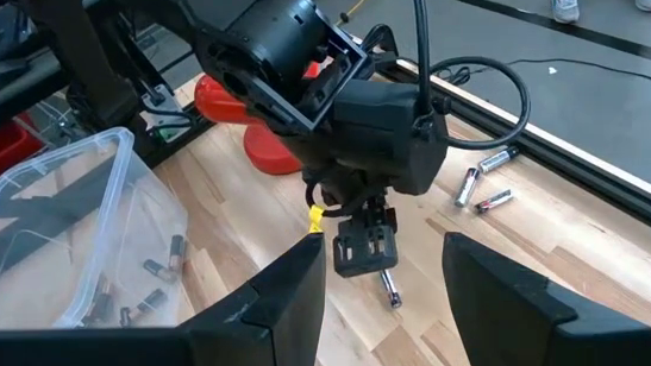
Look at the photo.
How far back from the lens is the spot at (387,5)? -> 243.4 cm
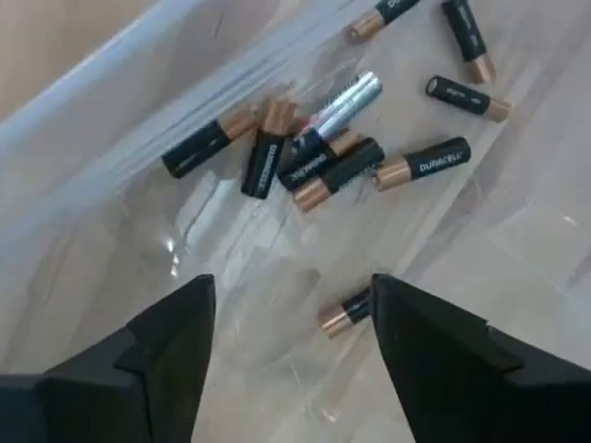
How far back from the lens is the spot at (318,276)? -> 24.0 cm
